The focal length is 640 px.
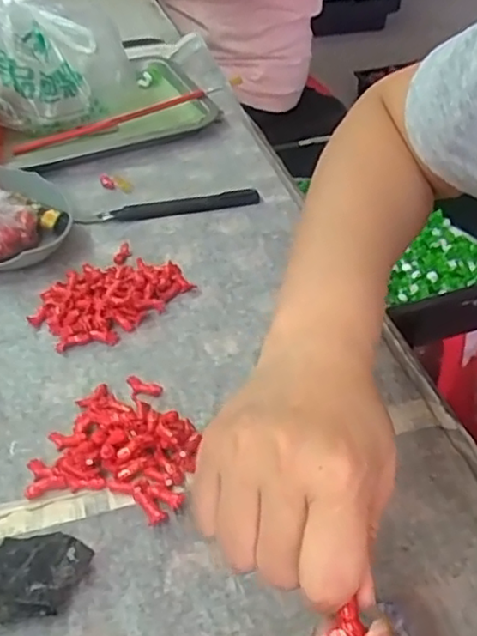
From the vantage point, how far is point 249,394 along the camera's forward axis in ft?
0.872

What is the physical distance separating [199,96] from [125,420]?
16.88 inches

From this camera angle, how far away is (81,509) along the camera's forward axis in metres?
0.336

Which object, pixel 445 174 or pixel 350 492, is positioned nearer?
pixel 350 492

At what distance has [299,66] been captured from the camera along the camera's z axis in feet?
3.849

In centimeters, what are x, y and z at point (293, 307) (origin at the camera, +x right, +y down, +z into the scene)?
(2.6, -0.5, 30.5)

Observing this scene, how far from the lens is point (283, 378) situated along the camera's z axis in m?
0.268

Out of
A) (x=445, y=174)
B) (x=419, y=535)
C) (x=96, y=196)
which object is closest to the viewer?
(x=419, y=535)

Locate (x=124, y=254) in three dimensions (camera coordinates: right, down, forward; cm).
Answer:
(-9.0, -5.0, 50.1)

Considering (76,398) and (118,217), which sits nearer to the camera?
(76,398)

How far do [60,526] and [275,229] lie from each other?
289 mm

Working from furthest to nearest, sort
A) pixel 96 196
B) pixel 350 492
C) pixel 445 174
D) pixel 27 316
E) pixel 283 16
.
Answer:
pixel 283 16 > pixel 96 196 > pixel 27 316 > pixel 445 174 > pixel 350 492

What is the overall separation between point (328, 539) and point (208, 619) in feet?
0.351

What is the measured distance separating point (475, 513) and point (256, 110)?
0.998 m

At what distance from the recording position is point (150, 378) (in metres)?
0.404

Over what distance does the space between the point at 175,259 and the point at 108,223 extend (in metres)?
0.077

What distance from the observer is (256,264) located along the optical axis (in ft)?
1.602

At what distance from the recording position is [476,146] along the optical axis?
12.92 inches

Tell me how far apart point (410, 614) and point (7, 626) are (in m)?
0.184

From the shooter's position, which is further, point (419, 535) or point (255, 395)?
point (419, 535)

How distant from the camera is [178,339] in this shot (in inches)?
17.03

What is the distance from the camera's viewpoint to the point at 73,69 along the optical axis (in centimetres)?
65.9

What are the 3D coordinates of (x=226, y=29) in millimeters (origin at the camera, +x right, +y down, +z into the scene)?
(-21, -488, 1091)
